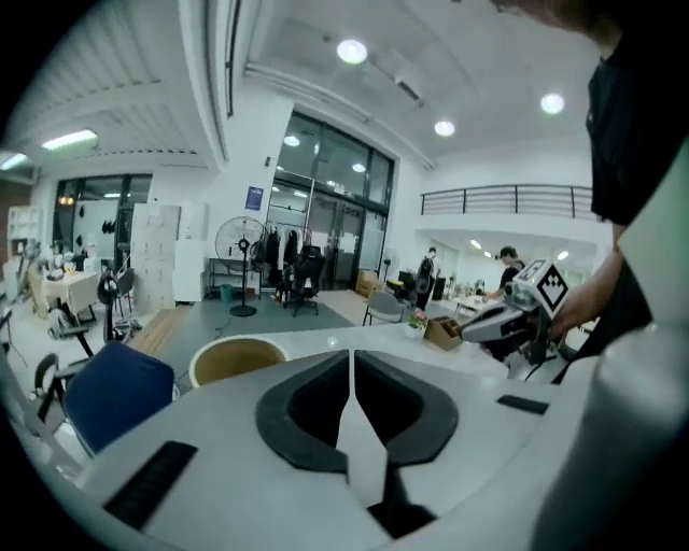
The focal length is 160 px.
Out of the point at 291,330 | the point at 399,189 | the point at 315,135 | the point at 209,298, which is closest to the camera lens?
the point at 291,330

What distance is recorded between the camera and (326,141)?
3.614 m

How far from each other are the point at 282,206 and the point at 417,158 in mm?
4852

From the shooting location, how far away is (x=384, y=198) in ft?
16.480

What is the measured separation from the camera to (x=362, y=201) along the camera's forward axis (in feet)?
14.462

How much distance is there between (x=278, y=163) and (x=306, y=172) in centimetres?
70.5

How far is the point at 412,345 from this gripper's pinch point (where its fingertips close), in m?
0.766

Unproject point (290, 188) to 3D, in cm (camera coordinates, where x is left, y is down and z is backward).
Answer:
(136.7, -194.6, -336.0)

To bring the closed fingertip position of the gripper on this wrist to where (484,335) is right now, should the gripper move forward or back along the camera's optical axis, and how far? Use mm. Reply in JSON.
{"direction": "forward", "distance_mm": 85}

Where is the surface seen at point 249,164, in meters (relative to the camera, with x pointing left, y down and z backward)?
(1.996, -2.180, -2.567)

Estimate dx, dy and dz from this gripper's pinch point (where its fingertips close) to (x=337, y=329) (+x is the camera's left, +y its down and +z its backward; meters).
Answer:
(0.071, 0.234, -0.694)

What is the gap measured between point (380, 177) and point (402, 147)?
49.45 inches

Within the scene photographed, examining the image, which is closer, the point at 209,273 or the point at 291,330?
the point at 291,330

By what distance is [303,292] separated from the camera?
8.244 ft

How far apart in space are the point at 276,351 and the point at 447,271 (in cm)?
851.6

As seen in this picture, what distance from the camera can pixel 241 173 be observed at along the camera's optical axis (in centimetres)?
253.4

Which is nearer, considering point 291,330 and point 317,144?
point 291,330

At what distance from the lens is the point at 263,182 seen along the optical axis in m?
2.804

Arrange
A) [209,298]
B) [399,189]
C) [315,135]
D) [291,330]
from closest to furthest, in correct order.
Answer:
[291,330] < [209,298] < [315,135] < [399,189]

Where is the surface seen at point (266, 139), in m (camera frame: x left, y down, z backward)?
(1.745, -2.817, -2.608)

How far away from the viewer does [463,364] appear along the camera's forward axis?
60.6 cm

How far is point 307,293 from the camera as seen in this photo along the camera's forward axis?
256.5 cm

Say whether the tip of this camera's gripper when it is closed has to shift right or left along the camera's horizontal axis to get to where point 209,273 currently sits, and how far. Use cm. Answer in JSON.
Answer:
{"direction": "left", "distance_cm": 259.0}

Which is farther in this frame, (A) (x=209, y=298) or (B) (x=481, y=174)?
(B) (x=481, y=174)

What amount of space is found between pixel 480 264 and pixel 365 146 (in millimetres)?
6299

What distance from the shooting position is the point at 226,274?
2708mm

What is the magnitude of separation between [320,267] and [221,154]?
8.856 feet
